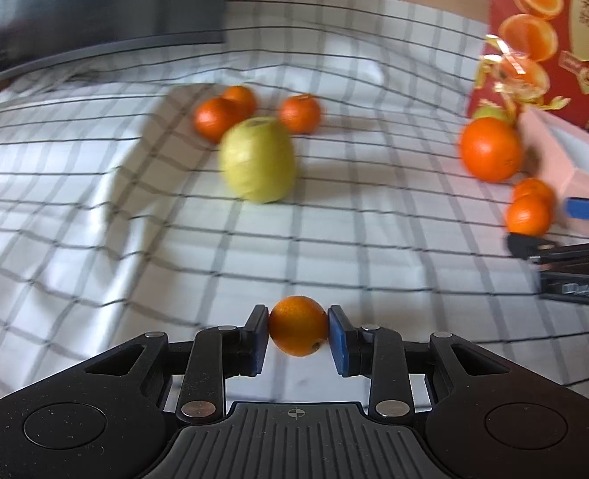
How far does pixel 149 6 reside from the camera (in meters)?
0.303

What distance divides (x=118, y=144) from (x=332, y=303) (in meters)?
0.234

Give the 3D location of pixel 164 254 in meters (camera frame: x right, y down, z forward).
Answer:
(-0.089, 0.010, 0.213)

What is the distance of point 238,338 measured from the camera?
10.3 cm

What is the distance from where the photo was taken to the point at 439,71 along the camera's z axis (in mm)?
435

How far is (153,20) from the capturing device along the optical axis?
0.315 meters

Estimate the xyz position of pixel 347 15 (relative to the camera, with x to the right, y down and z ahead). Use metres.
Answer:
(0.080, -0.338, 0.412)

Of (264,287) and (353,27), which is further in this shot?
(353,27)

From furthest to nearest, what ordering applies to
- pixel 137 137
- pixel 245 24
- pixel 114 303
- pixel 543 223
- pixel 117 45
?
pixel 245 24 > pixel 117 45 > pixel 137 137 > pixel 543 223 > pixel 114 303

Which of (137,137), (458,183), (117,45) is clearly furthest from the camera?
(117,45)

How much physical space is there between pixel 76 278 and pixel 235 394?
0.442 feet

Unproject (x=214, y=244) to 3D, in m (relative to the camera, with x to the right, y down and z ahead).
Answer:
(-0.055, 0.004, 0.224)

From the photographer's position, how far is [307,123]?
0.331 metres

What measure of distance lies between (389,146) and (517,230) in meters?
0.169

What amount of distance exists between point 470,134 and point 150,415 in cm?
33.5

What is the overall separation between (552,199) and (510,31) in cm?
27.5

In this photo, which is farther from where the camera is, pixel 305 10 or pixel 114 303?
pixel 305 10

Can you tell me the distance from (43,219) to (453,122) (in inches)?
20.25

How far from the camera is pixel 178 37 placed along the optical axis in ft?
1.079

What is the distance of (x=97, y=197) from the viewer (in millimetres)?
233

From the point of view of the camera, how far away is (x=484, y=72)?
0.388 meters

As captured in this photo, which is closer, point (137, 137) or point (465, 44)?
point (137, 137)

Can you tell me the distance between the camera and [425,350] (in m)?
0.090
